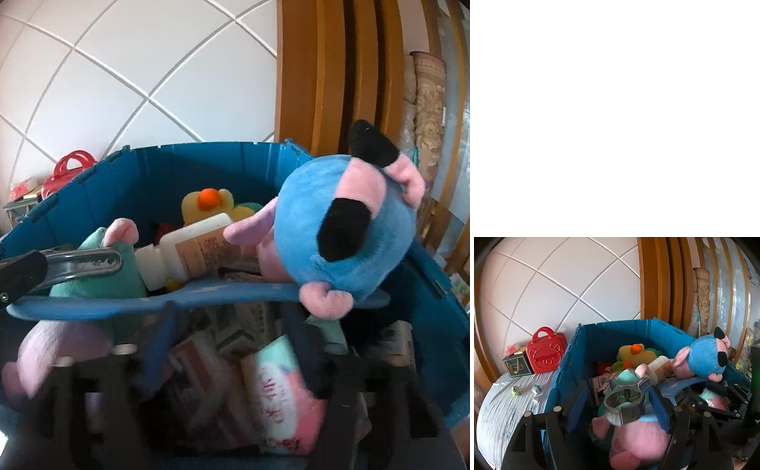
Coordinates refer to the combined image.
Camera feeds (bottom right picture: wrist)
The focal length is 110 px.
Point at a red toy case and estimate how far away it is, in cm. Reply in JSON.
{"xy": [545, 353], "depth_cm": 59.2}
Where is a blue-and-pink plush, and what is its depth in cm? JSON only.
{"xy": [704, 357], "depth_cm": 16.6}
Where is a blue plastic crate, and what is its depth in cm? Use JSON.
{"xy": [602, 337], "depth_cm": 55.7}
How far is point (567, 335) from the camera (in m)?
0.752
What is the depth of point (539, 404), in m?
0.439
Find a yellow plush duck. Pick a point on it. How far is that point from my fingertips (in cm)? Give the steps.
Where the fingertips would meet: pixel (615, 386), depth: about 13.1 cm
Yellow plush duck: pixel (635, 353), depth: about 39.7 cm
Ahead = object depth - fingertip depth = 39.7 - 13.1 = 26.6 cm
Right of the fingertips: about 6.9 cm
Down from the fingertips: about -5.1 cm
Straight-line distance = sqrt(ahead^2 + right^2 + down^2) = sqrt(26.6^2 + 6.9^2 + (-5.1)^2) = 27.9 cm
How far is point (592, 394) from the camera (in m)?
0.388
